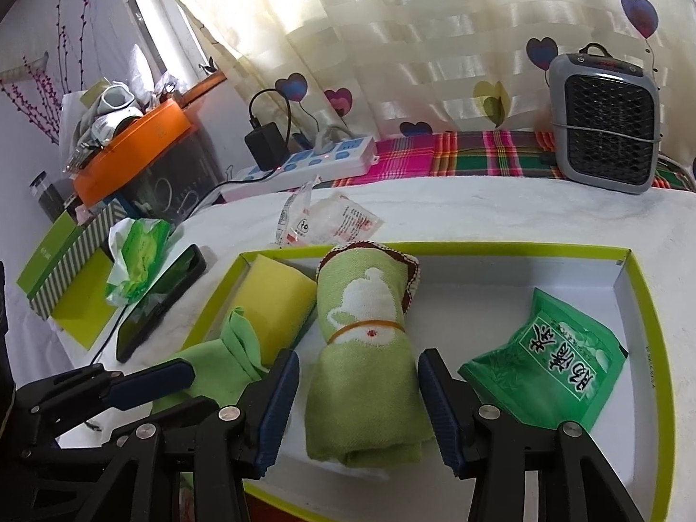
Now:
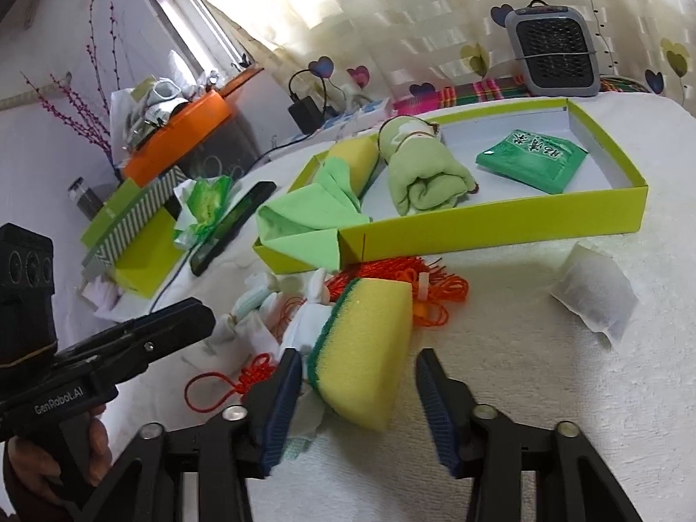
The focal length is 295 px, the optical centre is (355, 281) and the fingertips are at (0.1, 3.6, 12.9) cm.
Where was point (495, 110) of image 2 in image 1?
[516, 250]
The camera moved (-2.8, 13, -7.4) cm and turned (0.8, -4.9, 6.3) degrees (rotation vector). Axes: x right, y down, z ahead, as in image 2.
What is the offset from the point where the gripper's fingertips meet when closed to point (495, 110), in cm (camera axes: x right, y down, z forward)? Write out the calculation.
In image 1: (516, 250)
Lens distortion: too large to triangulate
Depth by eye ~ 21.4 cm
Right of the camera ~ 12.8 cm
Down from the camera ~ -15.6 cm
Offset = (right, down, depth) - fingertips = (12.8, -15.6, 21.4) - (0.1, 3.6, 12.9) = (12.7, -19.2, 8.5) cm
Is that point where the fingertips would close? no
